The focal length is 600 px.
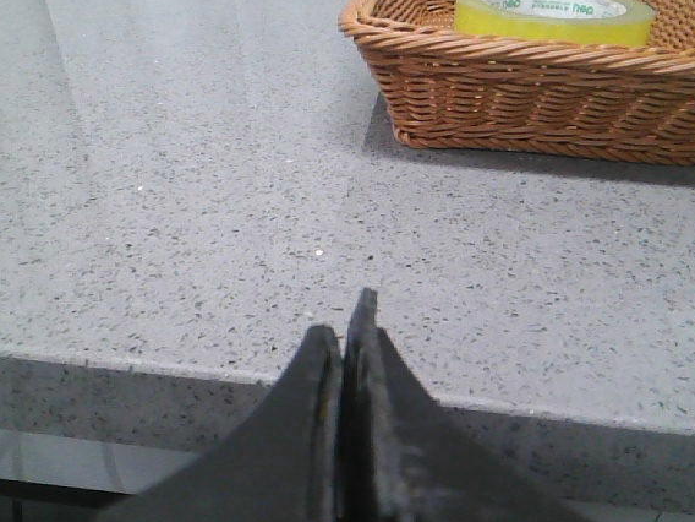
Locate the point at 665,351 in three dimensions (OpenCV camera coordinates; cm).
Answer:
(10.5, 3.0, 20.2)

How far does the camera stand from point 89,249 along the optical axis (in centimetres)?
24.2

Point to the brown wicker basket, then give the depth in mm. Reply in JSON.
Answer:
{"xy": [535, 88], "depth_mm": 278}

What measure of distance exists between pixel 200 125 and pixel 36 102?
11.0 cm

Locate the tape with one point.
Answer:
[556, 16]

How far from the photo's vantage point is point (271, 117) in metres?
0.363

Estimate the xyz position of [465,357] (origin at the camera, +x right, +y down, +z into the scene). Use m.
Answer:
(0.038, 0.031, 0.197)

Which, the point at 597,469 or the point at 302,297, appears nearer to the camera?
the point at 597,469

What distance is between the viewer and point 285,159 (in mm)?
314

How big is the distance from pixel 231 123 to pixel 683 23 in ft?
1.063

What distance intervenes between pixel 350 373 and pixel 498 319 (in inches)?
4.63

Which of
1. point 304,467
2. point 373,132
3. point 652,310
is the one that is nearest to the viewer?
point 304,467

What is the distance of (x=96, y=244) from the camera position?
0.245 metres

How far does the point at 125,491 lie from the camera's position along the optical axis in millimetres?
216

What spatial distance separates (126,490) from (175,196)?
126 millimetres

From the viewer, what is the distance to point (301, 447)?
6.9cm

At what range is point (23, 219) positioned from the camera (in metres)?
0.260

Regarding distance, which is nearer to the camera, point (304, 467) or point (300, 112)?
point (304, 467)

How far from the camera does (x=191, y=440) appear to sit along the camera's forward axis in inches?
7.92
